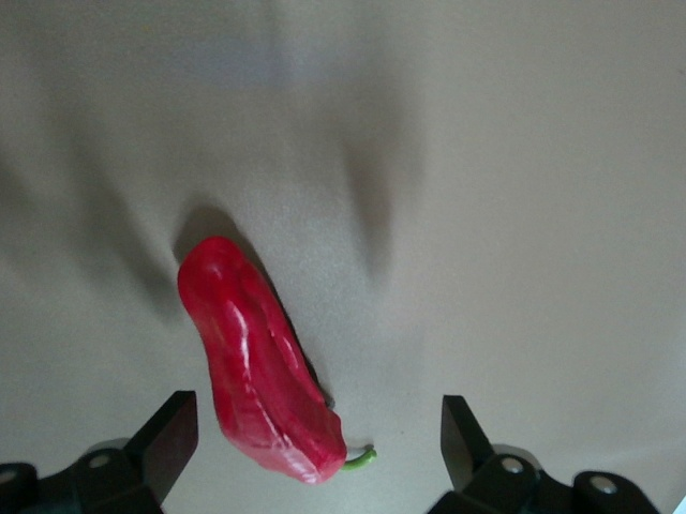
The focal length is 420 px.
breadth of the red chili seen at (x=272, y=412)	4 centimeters
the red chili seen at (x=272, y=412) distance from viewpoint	16 centimeters
